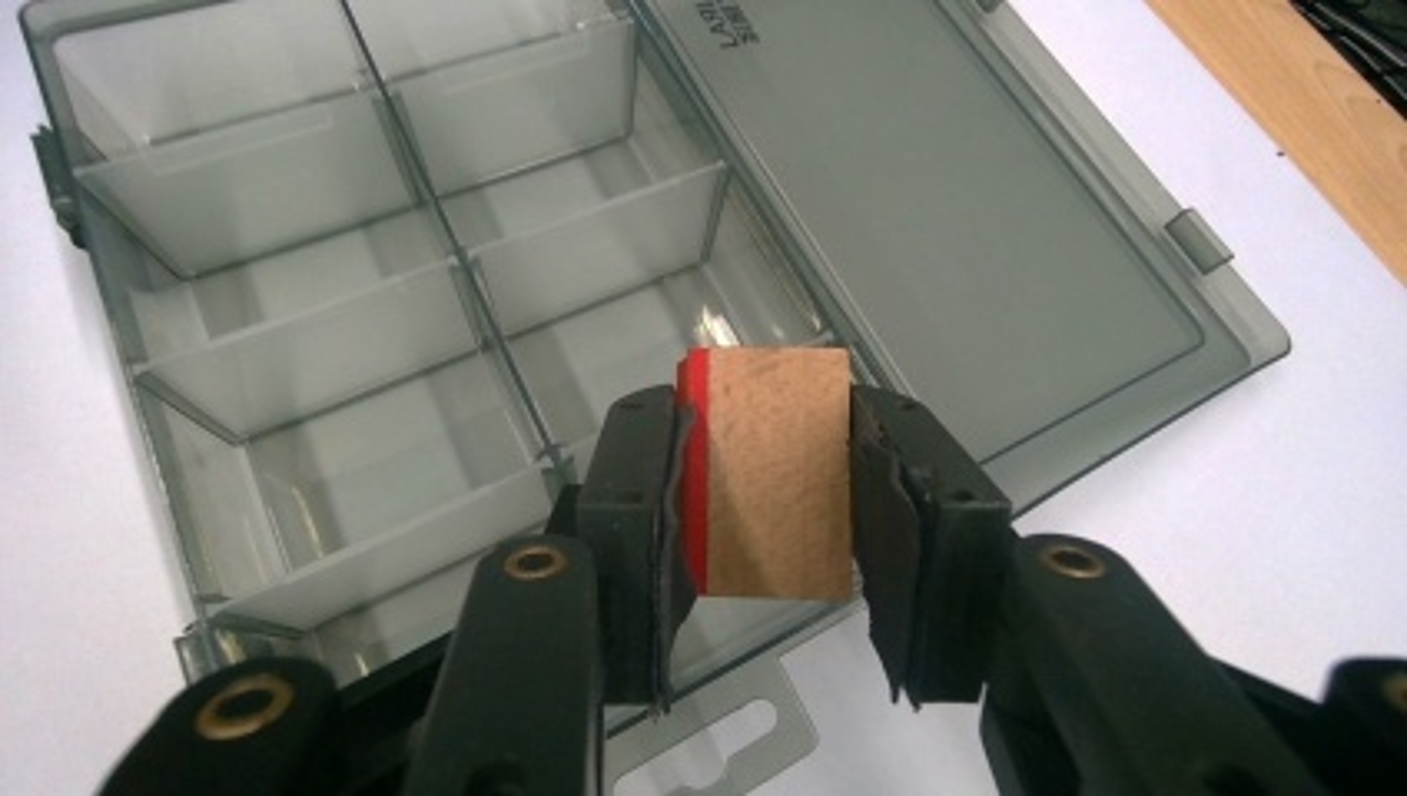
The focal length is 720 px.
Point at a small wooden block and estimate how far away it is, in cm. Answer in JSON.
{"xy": [768, 393], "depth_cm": 8.5}
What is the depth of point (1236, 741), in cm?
4.8
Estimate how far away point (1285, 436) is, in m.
0.208
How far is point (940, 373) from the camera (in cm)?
19.3
